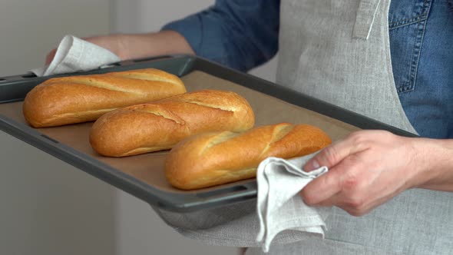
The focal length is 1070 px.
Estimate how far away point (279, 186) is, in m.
1.33
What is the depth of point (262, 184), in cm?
133.4
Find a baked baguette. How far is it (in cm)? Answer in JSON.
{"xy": [237, 153], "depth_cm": 145.1}
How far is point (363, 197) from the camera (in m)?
1.38
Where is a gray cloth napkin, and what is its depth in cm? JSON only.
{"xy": [259, 213], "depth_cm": 132.5}
